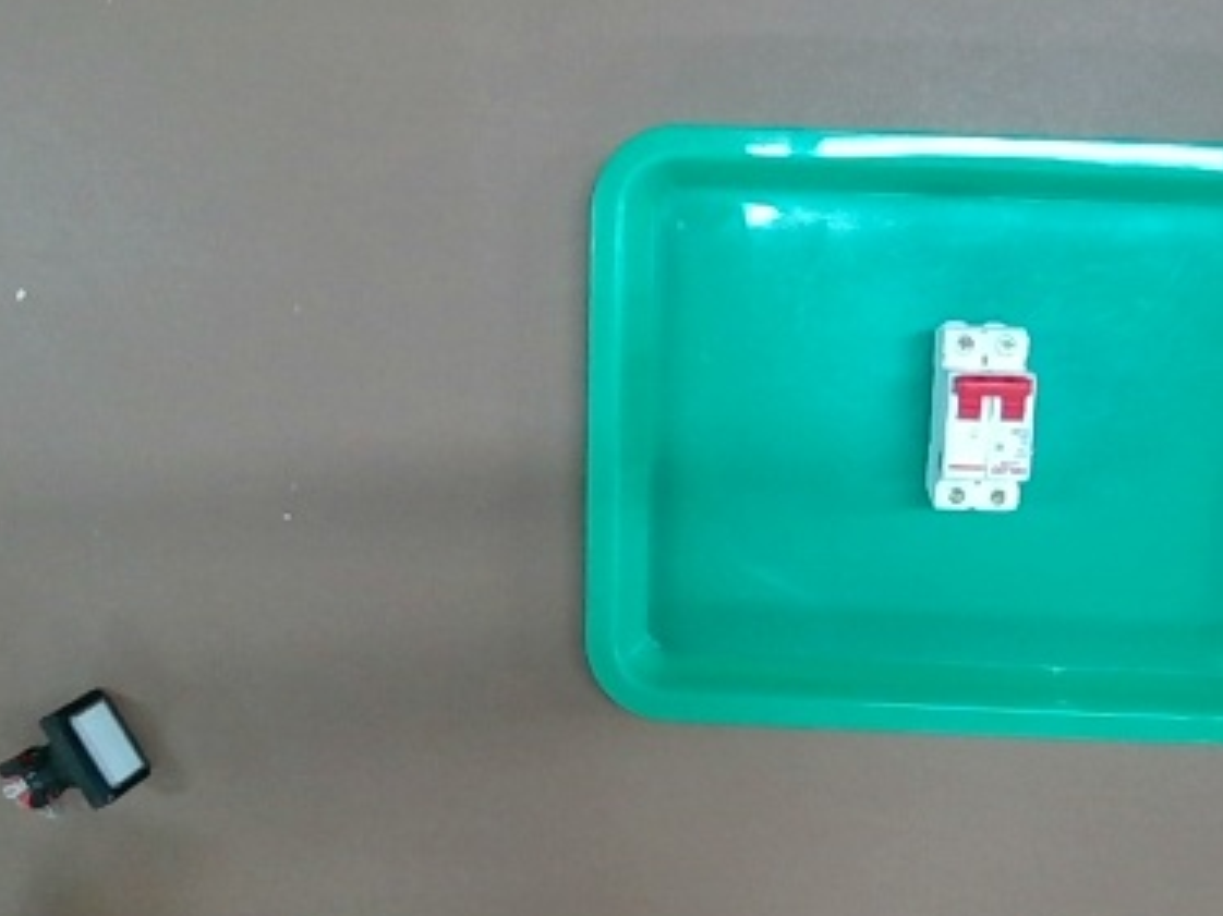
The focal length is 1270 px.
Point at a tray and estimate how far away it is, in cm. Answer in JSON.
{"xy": [776, 577], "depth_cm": 59.4}
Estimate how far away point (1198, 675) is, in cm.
59.0
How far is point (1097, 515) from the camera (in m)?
0.58
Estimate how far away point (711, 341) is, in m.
0.58
